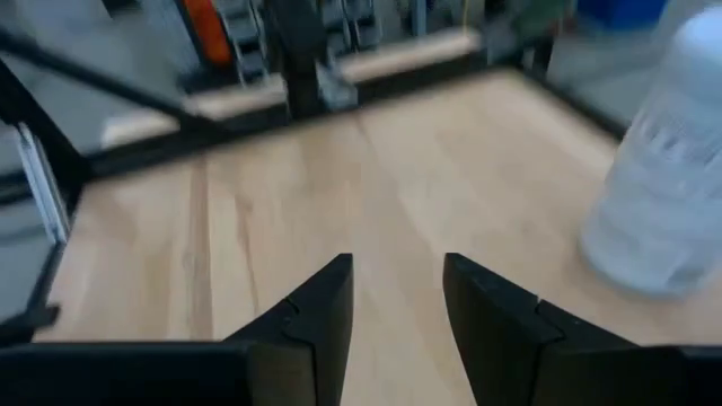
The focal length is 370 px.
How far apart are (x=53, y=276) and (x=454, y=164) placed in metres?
0.509

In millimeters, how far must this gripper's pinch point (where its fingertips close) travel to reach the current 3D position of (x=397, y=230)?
311

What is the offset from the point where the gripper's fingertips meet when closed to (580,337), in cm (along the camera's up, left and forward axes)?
(-0.3, -2.5, -5.0)

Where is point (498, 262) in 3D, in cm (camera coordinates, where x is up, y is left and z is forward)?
(-5.9, -13.9, 37.3)

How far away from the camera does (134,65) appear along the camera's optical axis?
9.330ft

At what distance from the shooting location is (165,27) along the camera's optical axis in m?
2.234

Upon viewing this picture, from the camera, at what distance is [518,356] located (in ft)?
0.212

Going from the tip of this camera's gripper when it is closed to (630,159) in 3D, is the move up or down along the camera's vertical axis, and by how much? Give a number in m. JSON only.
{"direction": "up", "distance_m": 0.053}

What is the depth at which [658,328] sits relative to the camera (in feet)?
1.015

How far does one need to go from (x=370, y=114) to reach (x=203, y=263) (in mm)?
342

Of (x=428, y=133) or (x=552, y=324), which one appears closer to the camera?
(x=552, y=324)

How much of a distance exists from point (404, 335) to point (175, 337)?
221 mm

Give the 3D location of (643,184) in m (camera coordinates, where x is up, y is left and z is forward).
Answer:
(0.015, -0.211, 0.271)

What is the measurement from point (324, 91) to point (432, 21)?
2242 millimetres

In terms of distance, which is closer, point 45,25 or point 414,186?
point 414,186

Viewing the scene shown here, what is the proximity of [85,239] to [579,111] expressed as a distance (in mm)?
702

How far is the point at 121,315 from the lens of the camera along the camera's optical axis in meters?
0.376

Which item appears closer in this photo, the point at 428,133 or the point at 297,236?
the point at 297,236

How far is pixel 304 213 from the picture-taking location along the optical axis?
454mm

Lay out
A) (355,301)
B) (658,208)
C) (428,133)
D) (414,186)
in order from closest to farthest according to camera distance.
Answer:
(658,208) < (355,301) < (414,186) < (428,133)

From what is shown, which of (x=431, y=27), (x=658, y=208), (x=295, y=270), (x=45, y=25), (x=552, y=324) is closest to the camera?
(x=552, y=324)

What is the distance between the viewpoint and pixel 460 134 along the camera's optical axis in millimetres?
529

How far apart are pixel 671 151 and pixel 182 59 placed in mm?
2715

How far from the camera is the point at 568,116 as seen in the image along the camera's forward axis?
53.2 cm

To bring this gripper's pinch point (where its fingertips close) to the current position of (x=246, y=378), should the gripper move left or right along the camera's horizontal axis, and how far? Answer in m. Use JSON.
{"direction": "left", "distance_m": 0.022}

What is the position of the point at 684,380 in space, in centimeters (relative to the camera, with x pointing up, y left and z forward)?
(-1.7, -3.1, 3.5)

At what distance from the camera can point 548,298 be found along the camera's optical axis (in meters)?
0.340
